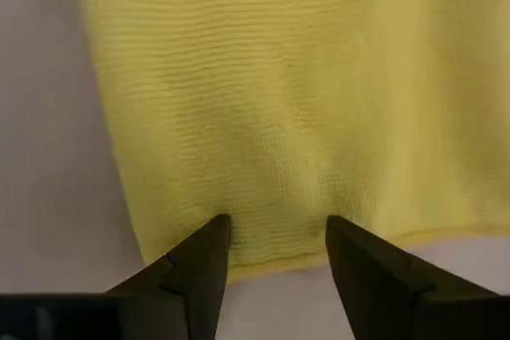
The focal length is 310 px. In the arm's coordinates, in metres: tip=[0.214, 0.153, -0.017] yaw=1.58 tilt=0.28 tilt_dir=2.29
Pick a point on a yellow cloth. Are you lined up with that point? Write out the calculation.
Yellow cloth: at (300, 110)
Going straight down, the gripper lands at: (282, 226)
Gap right in the picture ≈ 0.005 m
Gap up in the picture ≈ 0.040 m
Picture right, in the arm's axes = (cos(yaw), sin(yaw)) = (cos(1.58), sin(1.58)) = (-0.009, 1.000)
Picture up, in the arm's axes = (-sin(yaw), cos(yaw)) = (-1.000, -0.009)
Move = gap right * picture right + gap up * picture up = 0.005 * (-0.009, 1.000) + 0.040 * (-1.000, -0.009) = (-0.040, 0.005) m
Target = tip + move = (0.214, 0.153) + (-0.040, 0.005) = (0.174, 0.158) m
Distance to move = sqrt((-0.040)^2 + 0.005^2) = 0.040 m
Lined up (within 0.02 m)? 0.040 >= 0.02, so no
